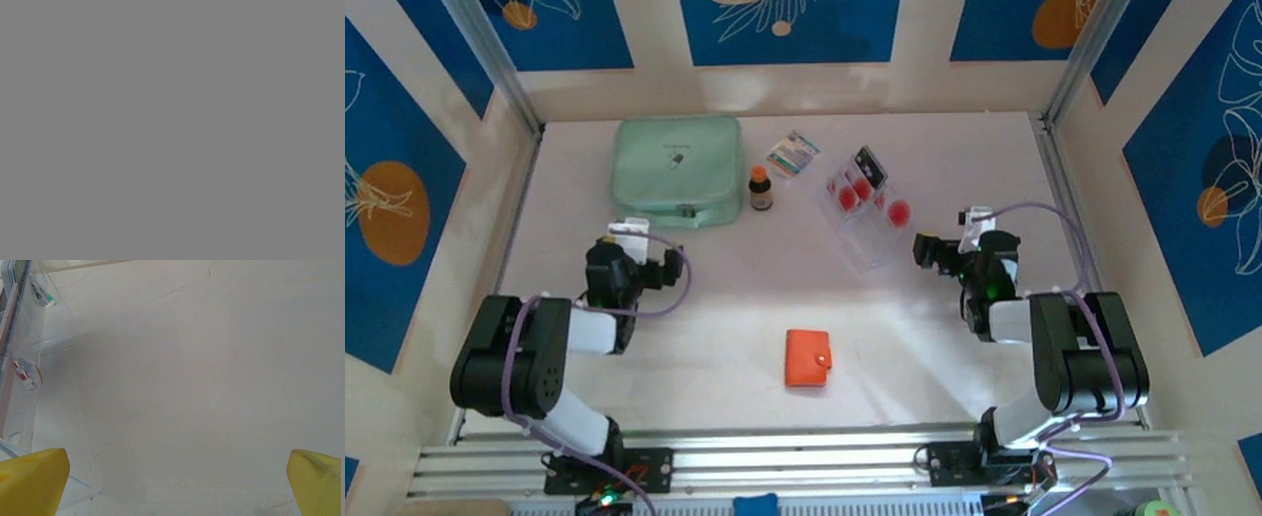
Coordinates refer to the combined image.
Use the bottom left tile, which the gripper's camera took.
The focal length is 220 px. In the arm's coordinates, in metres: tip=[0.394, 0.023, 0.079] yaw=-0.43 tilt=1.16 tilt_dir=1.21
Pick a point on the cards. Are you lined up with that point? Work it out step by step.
Cards: pixel (18, 358)
Where the gripper would land if lowered straight down: (192, 495)
Offset right in the picture ≈ -0.105 m
Offset up in the picture ≈ 0.068 m
Picture right, in the arm's axes = (cos(yaw), sin(yaw)) = (cos(-0.43), sin(-0.43)) = (0.909, -0.417)
Picture up, in the arm's axes = (-sin(yaw), cos(yaw)) = (0.417, 0.909)
Move = offset right × picture right + offset up × picture up = -0.105 × (0.909, -0.417) + 0.068 × (0.417, 0.909) = (-0.067, 0.106) m
Target = tip + move = (0.394, 0.023) + (-0.067, 0.106) = (0.327, 0.129) m
Distance to move = √((-0.067)² + 0.106²) = 0.125 m
Lined up (within 0.02 m)? 0.125 ≥ 0.02, so no
